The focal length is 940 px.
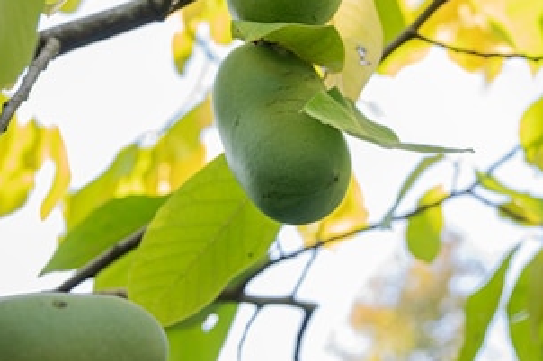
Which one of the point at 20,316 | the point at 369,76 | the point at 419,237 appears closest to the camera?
the point at 20,316

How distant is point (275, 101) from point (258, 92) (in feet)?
0.05

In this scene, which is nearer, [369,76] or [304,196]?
[304,196]

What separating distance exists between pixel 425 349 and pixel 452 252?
5.35ft

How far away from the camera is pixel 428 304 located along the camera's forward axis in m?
12.0

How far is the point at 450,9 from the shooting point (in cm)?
141

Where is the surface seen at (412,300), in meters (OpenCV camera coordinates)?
(1.81, 1.54, 12.07)

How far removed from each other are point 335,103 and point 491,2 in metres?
0.82

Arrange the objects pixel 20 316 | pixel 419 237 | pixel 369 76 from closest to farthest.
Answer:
pixel 20 316 → pixel 369 76 → pixel 419 237

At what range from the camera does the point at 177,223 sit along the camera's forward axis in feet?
2.59

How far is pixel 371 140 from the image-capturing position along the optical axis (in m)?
0.46

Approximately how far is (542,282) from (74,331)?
3.02 ft

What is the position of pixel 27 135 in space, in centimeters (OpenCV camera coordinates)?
(-35, -7, 139)

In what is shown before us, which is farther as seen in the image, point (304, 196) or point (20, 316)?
point (304, 196)

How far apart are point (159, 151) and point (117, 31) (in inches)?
25.8

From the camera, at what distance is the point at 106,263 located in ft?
2.93

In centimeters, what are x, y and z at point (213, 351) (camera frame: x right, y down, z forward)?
(-7, 21, 119)

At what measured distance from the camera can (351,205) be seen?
141 centimetres

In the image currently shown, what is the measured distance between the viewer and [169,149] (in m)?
1.39

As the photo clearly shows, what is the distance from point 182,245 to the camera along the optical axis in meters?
0.79

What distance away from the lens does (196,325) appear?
112cm

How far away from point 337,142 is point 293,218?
5cm

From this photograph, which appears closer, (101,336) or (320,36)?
(101,336)
